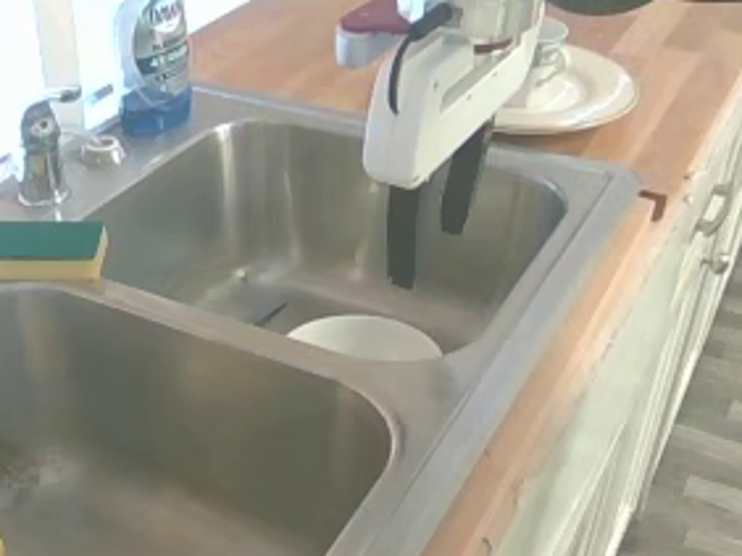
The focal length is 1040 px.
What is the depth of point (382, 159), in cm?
61.4
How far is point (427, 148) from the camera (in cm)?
61.8
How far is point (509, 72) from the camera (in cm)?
70.8
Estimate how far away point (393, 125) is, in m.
0.602
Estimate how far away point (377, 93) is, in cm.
60.1
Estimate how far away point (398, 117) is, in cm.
59.8
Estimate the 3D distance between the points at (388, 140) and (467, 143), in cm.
15.0
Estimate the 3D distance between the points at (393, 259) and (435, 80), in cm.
15.1
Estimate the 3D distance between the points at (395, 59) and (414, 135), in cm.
4.7
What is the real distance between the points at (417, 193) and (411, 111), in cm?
7.8
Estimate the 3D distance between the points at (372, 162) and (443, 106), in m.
0.055
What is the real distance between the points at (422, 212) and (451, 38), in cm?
11.2
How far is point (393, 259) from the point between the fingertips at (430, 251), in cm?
5.3
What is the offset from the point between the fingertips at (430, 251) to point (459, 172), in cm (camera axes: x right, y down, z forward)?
2.1, -5.7, 0.3
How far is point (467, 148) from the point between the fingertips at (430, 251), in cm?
7.7
